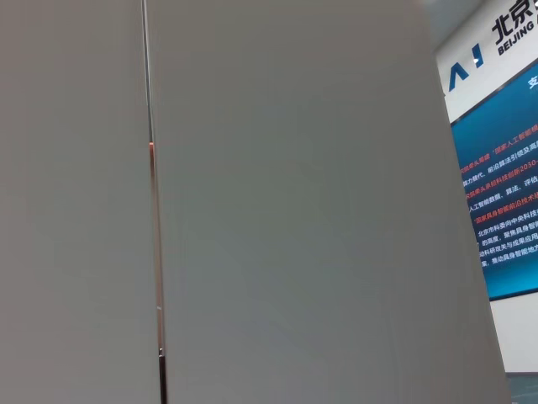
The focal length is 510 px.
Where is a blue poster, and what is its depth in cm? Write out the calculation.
Pixel: (496, 138)
Edge pixels: (495, 94), (495, 299)
Apparent span = 299 - 94 = 205 px
Real span ≈ 241.2 cm
Depth = focal length × real span / apparent span = 510 × 241.2 / 205 = 600.1 cm
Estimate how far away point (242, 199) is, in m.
0.525
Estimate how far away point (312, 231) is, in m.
0.545
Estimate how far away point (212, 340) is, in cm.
47.1
